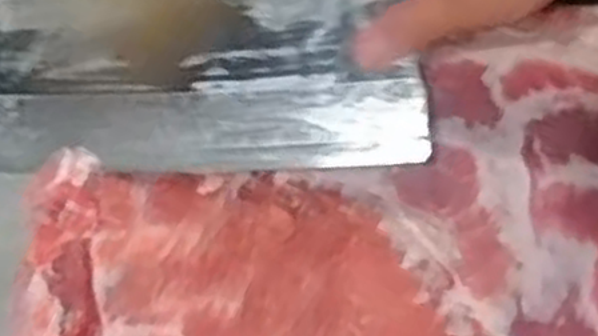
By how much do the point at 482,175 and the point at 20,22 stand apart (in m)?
0.24

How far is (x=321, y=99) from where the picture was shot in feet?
1.50

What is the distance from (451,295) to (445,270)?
0.01 m

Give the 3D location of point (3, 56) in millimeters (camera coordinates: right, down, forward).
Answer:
(-145, -55, 491)

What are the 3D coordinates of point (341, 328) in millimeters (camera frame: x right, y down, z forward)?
(20, 78, 473)

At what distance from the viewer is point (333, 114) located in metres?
0.46

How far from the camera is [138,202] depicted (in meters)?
0.47

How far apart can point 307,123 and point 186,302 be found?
4.03 inches

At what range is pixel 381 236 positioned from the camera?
0.48 metres

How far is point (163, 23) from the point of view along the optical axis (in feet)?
1.56

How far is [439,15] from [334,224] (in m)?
0.12

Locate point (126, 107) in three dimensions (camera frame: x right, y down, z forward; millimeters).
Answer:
(-83, -29, 477)

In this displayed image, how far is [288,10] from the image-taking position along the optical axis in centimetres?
46.2

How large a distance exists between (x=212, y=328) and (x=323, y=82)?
12.7cm

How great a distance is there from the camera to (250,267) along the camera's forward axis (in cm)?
47.6

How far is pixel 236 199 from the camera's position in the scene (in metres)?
0.48

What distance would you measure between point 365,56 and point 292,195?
0.08m

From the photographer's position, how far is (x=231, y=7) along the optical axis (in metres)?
0.47
